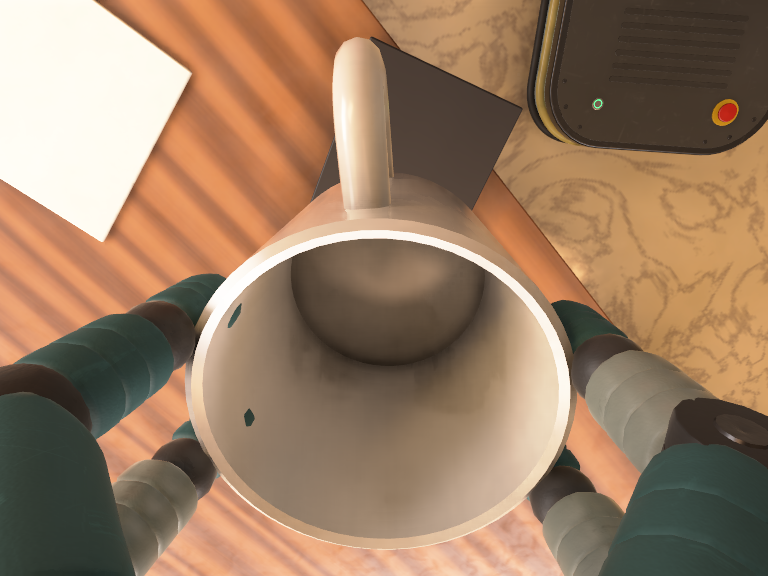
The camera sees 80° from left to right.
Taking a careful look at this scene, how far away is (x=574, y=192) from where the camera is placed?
1174 mm

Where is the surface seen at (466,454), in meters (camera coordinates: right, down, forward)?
(0.025, 0.050, 0.137)

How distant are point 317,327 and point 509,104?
289 millimetres

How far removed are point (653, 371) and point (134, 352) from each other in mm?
94

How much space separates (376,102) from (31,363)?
77mm

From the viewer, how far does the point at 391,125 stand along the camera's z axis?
15.43 inches

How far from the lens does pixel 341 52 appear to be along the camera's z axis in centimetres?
9.7

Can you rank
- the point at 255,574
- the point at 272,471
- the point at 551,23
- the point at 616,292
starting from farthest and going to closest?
the point at 616,292, the point at 551,23, the point at 255,574, the point at 272,471

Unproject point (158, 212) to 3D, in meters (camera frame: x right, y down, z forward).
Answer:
(-0.230, -0.077, 0.464)

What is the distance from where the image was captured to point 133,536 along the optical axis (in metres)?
0.089

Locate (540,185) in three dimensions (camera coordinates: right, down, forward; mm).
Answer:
(401, -263, 1170)

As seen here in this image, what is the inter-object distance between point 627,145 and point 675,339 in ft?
2.320

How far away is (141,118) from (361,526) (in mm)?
436

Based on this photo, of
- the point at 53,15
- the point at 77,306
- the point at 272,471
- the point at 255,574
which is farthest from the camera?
the point at 255,574

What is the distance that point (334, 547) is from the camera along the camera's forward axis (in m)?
0.636

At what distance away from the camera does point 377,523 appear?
125mm

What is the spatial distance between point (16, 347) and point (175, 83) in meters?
0.365

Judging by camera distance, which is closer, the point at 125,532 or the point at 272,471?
the point at 125,532

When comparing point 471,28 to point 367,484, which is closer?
point 367,484

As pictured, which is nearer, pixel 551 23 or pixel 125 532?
pixel 125 532

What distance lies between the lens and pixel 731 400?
1.395 m

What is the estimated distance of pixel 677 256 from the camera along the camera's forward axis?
1.231m

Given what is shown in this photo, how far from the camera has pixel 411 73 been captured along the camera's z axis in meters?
0.376
